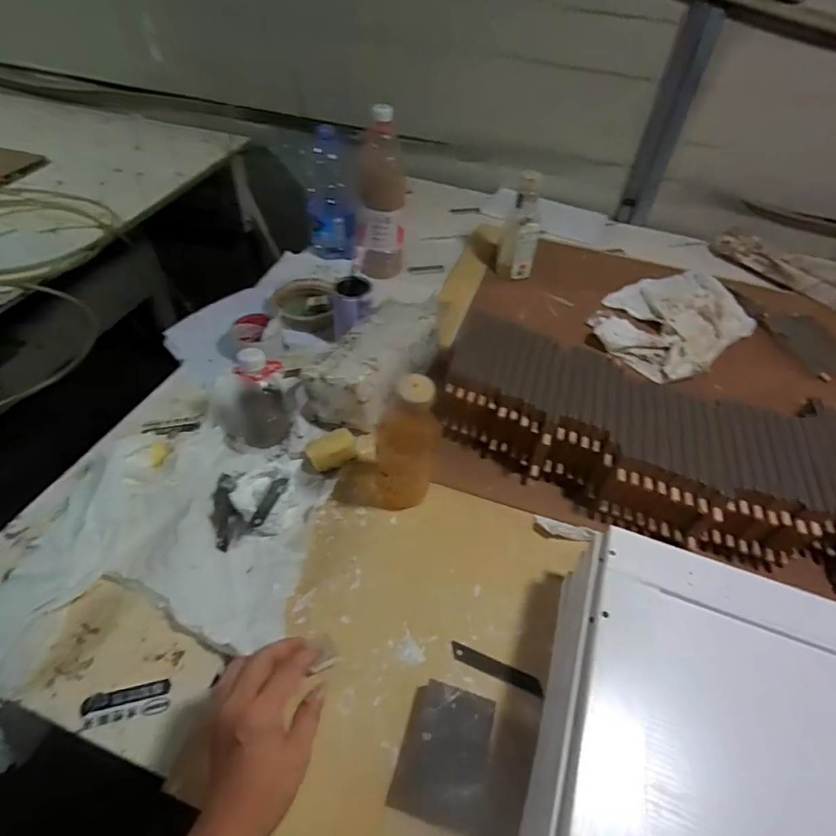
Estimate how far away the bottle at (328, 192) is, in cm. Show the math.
Edge pixels: (325, 124), (334, 259)
Actual span ~ 27.3 cm
Apparent span = sqrt((334 - 325)**2 + (259 - 124)**2) = 135 px
Focal length ~ 510 px
Distance = focal length * actual span / apparent span = 510 * 27.3 / 135 = 103.1 cm
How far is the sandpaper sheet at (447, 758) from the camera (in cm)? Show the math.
Edge pixels: (466, 690), (429, 824)
Actual span ~ 12.7 cm
Apparent span = sqrt((466 - 429)**2 + (824 - 690)**2) = 139 px
Distance = focal length * actual span / apparent span = 510 * 12.7 / 139 = 46.6 cm
